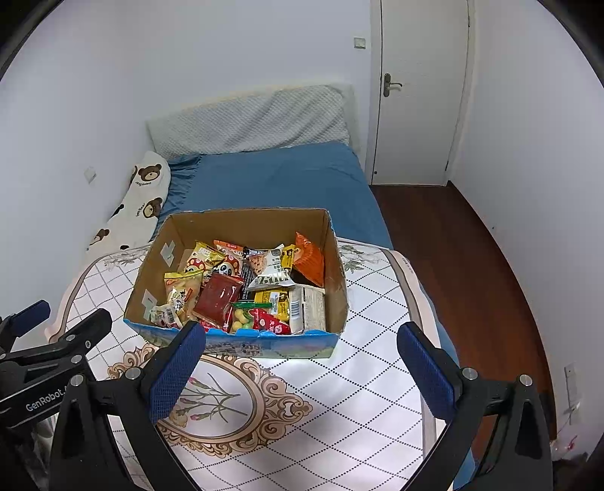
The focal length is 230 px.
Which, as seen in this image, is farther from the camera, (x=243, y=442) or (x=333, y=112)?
(x=333, y=112)

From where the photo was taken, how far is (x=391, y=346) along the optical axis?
0.379 meters

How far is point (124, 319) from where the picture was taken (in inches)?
11.26

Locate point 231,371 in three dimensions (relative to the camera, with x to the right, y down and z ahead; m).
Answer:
(-0.123, 0.198, 0.362)

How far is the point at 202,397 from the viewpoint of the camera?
0.331 meters

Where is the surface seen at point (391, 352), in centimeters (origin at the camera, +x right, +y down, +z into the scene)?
(15.8, 16.8, 37.1)

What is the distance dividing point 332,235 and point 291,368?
244 millimetres

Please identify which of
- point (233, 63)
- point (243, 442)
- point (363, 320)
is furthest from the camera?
point (233, 63)

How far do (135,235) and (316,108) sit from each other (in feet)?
4.864

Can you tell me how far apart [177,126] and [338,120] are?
1.242 m

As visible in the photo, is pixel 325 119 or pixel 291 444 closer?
pixel 291 444

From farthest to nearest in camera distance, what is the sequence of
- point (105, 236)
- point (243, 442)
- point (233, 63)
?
point (233, 63)
point (105, 236)
point (243, 442)

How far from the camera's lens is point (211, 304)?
0.402m

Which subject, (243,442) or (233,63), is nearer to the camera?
(243,442)

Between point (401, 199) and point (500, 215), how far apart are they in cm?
89.6

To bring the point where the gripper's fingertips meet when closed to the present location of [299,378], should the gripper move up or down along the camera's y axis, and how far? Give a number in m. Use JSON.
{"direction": "down", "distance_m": 0.168}

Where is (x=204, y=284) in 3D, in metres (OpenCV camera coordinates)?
(-0.194, 0.054, 0.434)

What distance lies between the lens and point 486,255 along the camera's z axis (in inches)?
55.20

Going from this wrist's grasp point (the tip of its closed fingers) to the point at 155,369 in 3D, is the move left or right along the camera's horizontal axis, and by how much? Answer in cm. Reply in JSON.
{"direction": "left", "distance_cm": 5.7}

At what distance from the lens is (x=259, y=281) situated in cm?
39.8

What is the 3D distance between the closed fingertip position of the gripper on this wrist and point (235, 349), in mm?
258

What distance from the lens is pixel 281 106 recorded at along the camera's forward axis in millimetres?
1451

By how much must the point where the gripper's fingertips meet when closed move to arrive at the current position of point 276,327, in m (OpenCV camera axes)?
(-0.041, 0.072, 0.223)

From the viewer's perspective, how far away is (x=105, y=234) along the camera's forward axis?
38.00 inches

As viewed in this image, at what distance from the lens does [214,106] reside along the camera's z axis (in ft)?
4.483

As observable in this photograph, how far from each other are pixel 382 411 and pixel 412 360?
1.034 feet

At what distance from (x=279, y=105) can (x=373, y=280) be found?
5.054 feet
